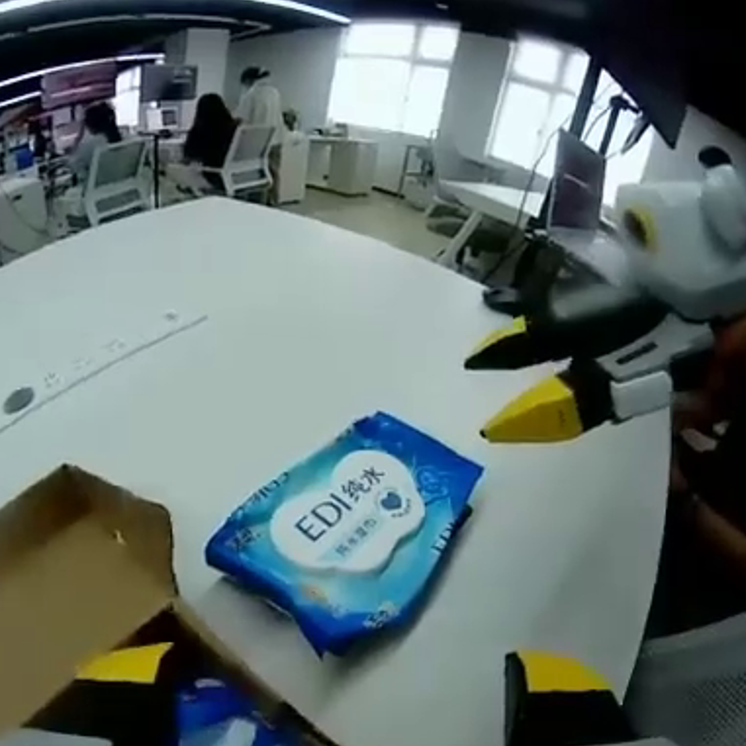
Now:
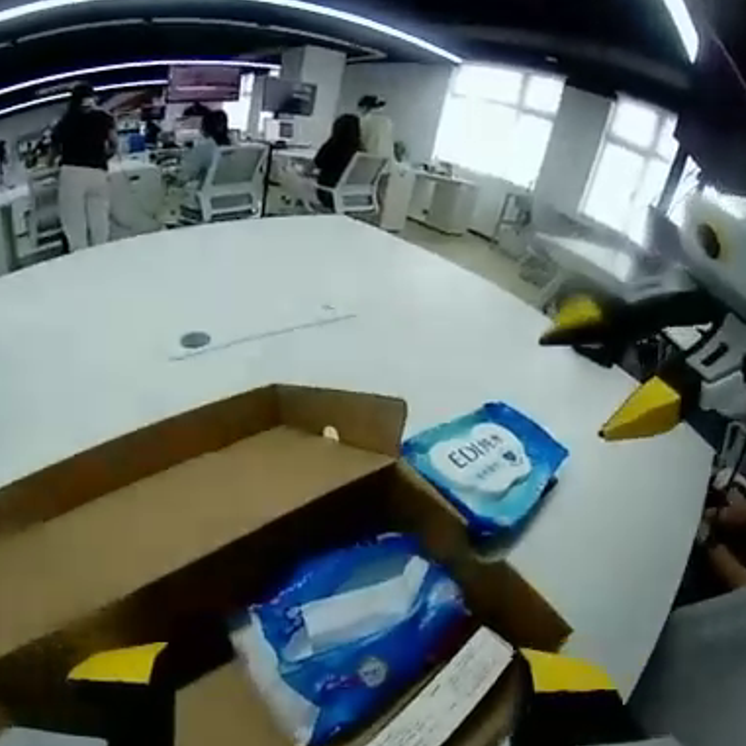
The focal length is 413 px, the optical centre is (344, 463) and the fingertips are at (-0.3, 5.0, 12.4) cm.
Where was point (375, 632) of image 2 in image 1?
out of view
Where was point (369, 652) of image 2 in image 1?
out of view
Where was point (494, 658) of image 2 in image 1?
out of view
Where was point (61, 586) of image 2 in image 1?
out of view
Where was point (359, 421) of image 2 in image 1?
[137, 532]
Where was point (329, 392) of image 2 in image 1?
[107, 485]
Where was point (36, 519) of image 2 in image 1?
out of view
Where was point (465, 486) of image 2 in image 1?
[322, 570]
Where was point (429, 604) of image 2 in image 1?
out of view
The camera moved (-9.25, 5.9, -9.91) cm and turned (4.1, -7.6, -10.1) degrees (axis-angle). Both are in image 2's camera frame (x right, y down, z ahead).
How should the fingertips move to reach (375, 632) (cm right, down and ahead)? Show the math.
In image 1: out of view, so can't triangulate
Depth ≈ 20.4 cm
Right of the camera ≈ 1.6 cm
Down from the camera ≈ 8.9 cm
Offset = (right, down, depth) - fingertips = (1.6, 8.9, 20.4) - (-0.3, 5.0, 12.4) = (1.9, 3.9, 8.0) cm
Between the fingers? no
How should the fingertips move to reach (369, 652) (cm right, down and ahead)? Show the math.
In image 1: out of view, so can't triangulate
Depth ≈ 19.8 cm
Right of the camera ≈ 1.3 cm
Down from the camera ≈ 9.8 cm
Offset = (right, down, depth) - fingertips = (1.3, 9.8, 19.8) - (-0.3, 5.0, 12.4) = (1.6, 4.8, 7.4) cm
Between the fingers? no
